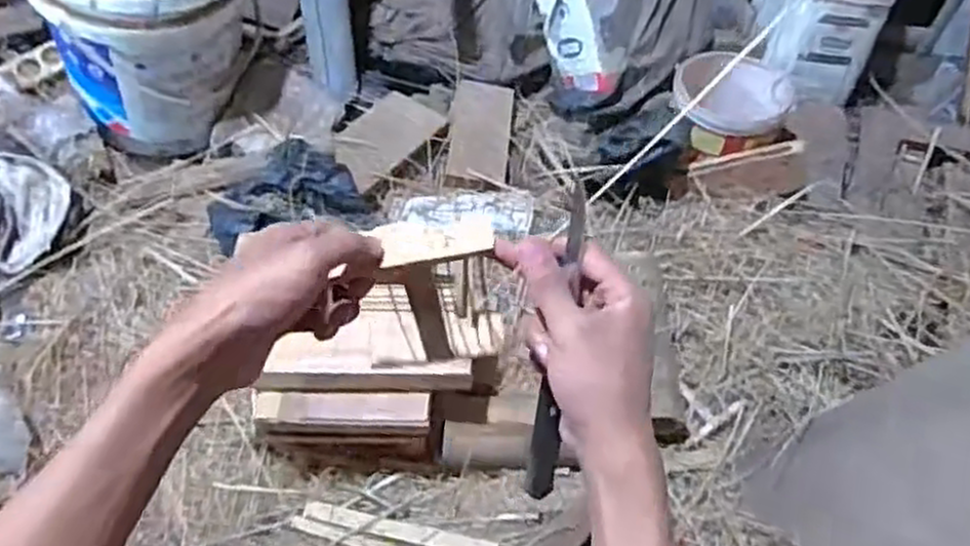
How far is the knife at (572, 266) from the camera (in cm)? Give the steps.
Edges: (582, 183), (538, 500)
Real span parallel to the image plane ≈ 18.4 cm
Span in the image = sqrt((582 - 538)^2 + (500 - 183)^2) = 320 px
Focal length ≈ 790 px
Depth = focal length * real span / span in the image = 790 * 18.4 / 320 = 45.4 cm
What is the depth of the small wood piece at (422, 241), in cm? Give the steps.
Edges: (381, 247), (494, 231)
Real span parallel to the image plane ≈ 6.6 cm
Span in the image = sqrt((494 - 381)^2 + (247 - 231)^2) = 114 px
Depth = focal length * real span / span in the image = 790 * 6.6 / 114 = 45.7 cm
